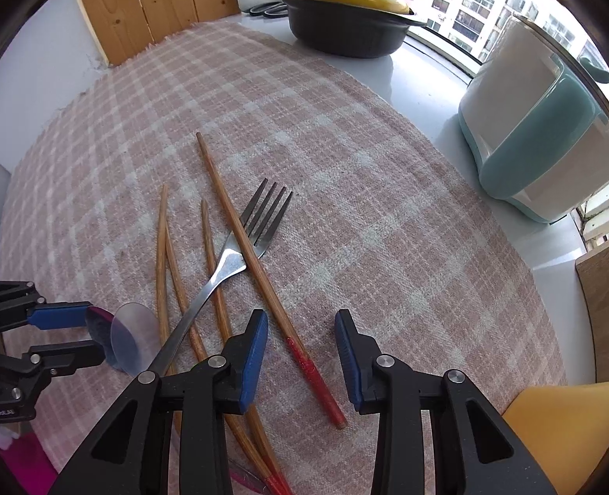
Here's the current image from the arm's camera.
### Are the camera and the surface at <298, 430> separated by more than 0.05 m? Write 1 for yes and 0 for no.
1

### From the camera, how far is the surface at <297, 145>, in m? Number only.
0.163

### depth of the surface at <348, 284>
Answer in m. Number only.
0.134

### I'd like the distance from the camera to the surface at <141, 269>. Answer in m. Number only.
0.131

